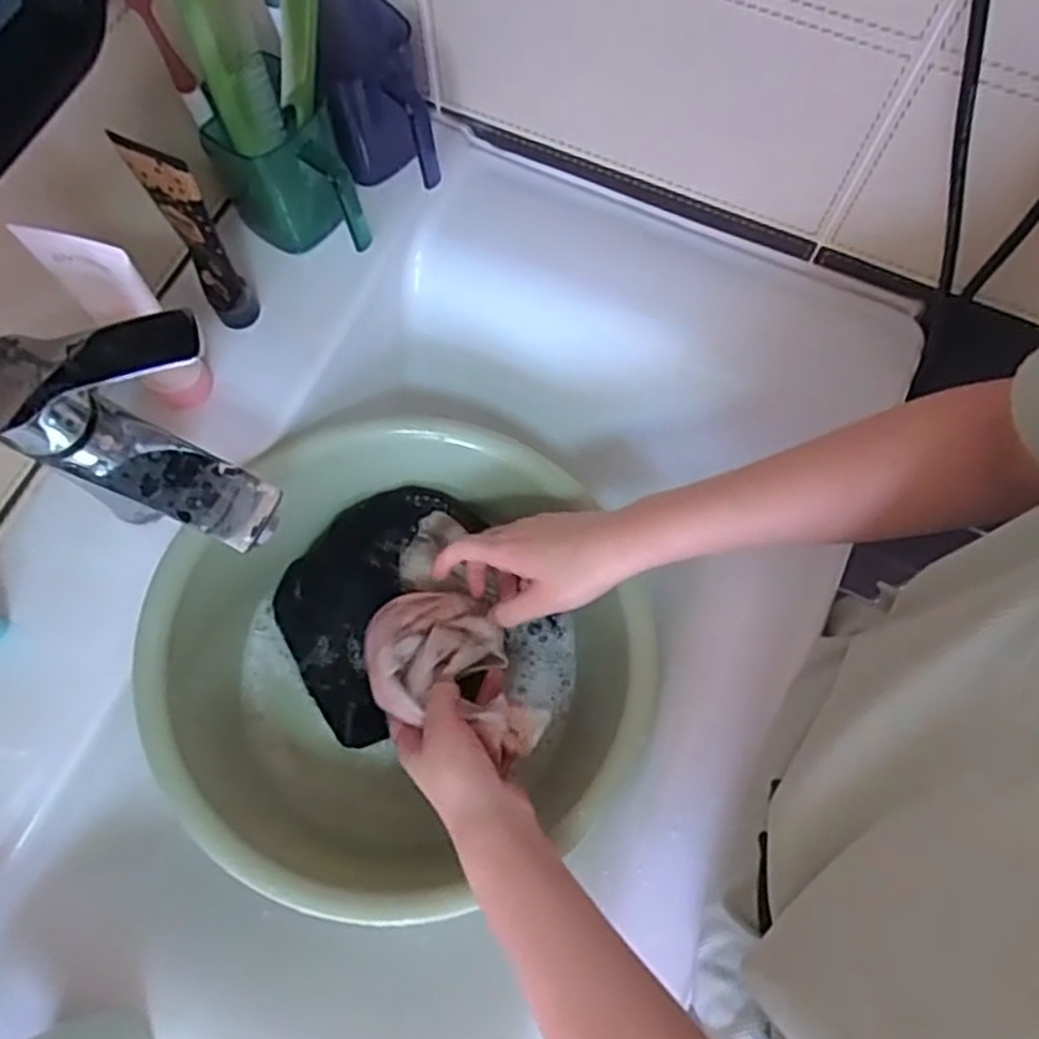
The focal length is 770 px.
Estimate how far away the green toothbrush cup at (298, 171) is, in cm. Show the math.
Edge pixels: (200, 130), (369, 245)
Actual size ≈ 13.6 cm
Size in pixels = √((369 − 200)² + (245 − 130)²) = 204 px
Depth = focal length × actual size / size in pixels = 770 × 13.6 / 204 = 51.3 cm
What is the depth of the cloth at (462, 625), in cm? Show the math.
Edge pixels: (464, 530), (383, 711)
Actual size ≈ 12.8 cm
Size in pixels = √((464 − 383)² + (711 − 530)²) = 198 px
Depth = focal length × actual size / size in pixels = 770 × 12.8 / 198 = 49.8 cm
